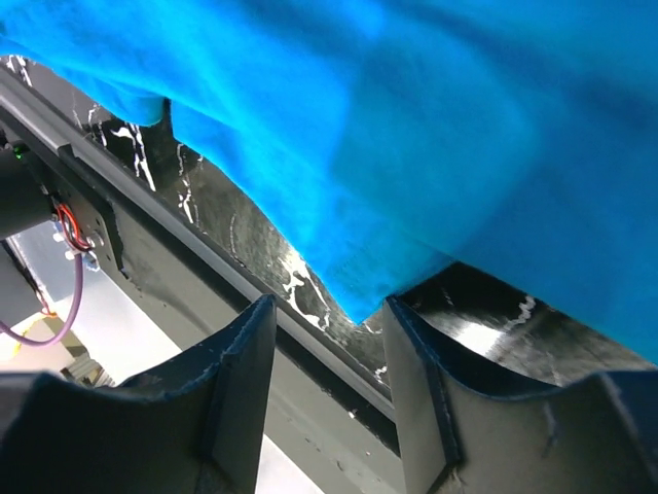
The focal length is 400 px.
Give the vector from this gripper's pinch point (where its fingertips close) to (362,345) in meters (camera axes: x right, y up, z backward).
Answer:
(0.014, -0.021, -0.026)

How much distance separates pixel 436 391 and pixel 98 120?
0.25 m

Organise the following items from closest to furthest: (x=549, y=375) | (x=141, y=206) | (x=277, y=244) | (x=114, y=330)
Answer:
1. (x=549, y=375)
2. (x=277, y=244)
3. (x=141, y=206)
4. (x=114, y=330)

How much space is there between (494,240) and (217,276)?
0.18 m

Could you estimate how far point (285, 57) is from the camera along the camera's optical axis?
10.5 cm

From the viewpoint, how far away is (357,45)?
0.314 feet

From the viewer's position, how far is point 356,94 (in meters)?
0.10

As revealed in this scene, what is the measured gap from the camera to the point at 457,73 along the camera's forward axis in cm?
8.8

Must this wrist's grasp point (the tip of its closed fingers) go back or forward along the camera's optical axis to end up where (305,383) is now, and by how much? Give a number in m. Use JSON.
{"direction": "forward", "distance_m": 0.077}

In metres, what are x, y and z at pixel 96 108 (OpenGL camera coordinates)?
(-0.136, 0.082, -0.229)

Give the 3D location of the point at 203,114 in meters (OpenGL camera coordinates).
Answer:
(-0.046, 0.049, -0.143)

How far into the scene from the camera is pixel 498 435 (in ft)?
0.17

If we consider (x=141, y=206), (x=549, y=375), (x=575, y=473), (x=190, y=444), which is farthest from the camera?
(x=141, y=206)

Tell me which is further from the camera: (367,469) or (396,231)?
(367,469)

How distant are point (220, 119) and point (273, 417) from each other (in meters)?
0.22

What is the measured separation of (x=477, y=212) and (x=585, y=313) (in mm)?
36

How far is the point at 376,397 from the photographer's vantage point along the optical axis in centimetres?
19.6

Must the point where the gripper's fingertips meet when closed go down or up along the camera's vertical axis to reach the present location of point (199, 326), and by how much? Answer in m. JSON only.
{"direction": "down", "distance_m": 0.035}

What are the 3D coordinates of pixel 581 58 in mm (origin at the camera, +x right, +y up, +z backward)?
(47, 37, -76)

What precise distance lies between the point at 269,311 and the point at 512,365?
80 mm

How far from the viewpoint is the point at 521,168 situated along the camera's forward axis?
9.1 cm

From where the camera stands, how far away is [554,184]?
89mm

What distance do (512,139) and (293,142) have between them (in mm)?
59

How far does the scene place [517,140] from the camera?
3.48 inches

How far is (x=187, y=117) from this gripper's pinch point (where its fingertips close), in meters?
0.09

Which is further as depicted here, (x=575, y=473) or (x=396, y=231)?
(x=396, y=231)

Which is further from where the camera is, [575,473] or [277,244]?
[277,244]
